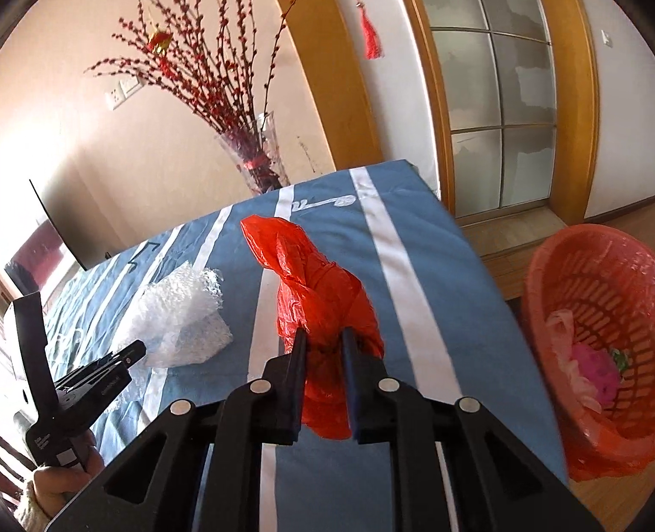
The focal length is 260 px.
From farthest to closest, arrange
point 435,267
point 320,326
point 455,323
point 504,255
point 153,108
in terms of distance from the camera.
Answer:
point 504,255
point 153,108
point 435,267
point 455,323
point 320,326

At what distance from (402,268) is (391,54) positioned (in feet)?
2.42

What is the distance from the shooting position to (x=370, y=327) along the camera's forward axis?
0.426ft

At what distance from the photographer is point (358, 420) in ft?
0.22

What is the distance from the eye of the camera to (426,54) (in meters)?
0.57

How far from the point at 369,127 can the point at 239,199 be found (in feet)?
1.69

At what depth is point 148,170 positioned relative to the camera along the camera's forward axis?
772mm

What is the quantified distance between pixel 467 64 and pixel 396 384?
4.327ft

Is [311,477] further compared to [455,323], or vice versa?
[455,323]

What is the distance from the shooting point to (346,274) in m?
0.14

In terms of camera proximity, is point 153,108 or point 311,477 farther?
point 153,108

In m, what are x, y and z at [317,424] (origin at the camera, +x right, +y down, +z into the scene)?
(-0.005, 0.079, 0.114)

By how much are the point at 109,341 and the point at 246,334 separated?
26.5cm

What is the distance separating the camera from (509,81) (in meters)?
0.80

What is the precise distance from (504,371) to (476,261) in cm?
11.4

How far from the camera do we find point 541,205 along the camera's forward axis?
1.25 meters

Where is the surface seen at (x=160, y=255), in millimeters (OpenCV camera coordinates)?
(-323, -21, 437)

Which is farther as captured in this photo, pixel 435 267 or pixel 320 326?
pixel 435 267

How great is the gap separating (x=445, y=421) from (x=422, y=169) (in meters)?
0.93

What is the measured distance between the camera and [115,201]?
0.83m

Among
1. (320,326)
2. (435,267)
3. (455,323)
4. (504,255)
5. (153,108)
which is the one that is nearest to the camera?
(320,326)

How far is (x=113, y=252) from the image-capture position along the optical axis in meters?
1.00

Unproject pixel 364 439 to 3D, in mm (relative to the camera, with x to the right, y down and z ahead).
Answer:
(11, 51, 65)
